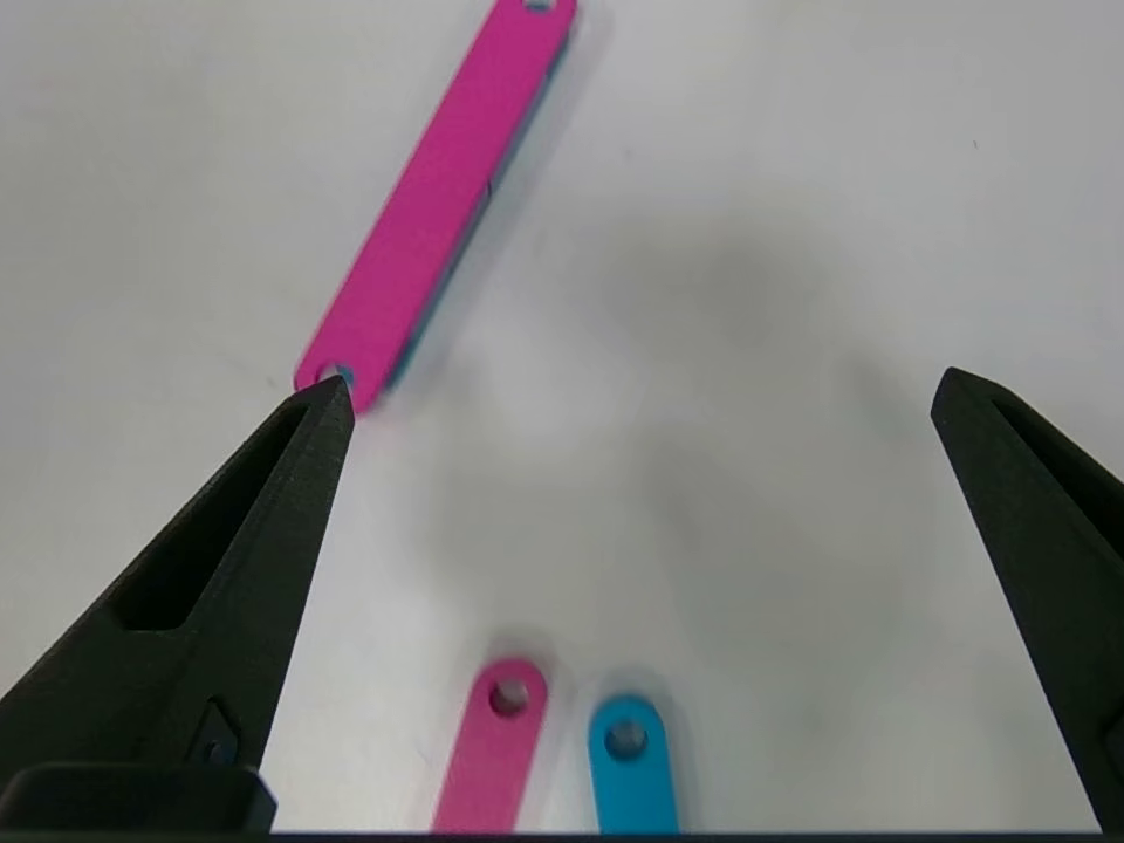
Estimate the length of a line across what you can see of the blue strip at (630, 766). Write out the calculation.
Real size ≈ 1.7 cm
Edge pixels: (592, 772), (668, 762)
Size in the image = √((668 - 592)² + (772 - 762)²) = 77 px
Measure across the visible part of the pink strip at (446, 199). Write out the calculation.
Real size ≈ 2.0 cm
Edge pixels: (402, 175), (472, 213)
Size in the image = √((472 - 402)² + (213 - 175)²) = 80 px
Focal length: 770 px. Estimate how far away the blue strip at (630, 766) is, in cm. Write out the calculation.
Depth = focal length × real size / size in the image = 770 × 1.7 / 77 = 17.0 cm
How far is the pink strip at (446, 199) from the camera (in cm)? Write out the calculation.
Depth = focal length × real size / size in the image = 770 × 2.0 / 80 = 19.2 cm
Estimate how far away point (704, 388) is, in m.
0.19
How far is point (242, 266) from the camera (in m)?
0.20
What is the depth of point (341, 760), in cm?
17.5
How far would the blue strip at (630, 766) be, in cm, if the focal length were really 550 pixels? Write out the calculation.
Depth = focal length × real size / size in the image = 550 × 1.7 / 77 = 12.1 cm
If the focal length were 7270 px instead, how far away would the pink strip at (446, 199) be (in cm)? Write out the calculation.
Depth = focal length × real size / size in the image = 7270 × 2.0 / 80 = 181.8 cm
